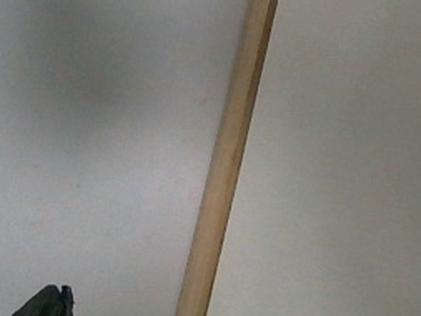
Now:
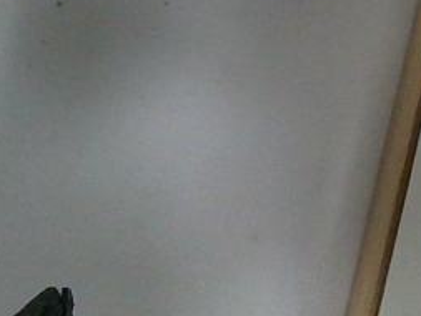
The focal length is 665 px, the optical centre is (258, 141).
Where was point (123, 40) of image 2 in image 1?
out of view
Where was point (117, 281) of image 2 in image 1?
out of view
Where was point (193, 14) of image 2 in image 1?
out of view
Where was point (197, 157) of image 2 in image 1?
out of view
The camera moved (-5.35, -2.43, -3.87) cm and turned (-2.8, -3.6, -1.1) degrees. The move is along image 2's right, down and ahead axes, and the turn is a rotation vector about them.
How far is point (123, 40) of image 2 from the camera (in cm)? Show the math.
Same point in image 1: out of view, so can't triangulate
Depth by eye: about 21.0 cm
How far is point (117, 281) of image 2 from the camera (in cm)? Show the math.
Same point in image 1: out of view, so can't triangulate
Depth by eye: about 21.4 cm
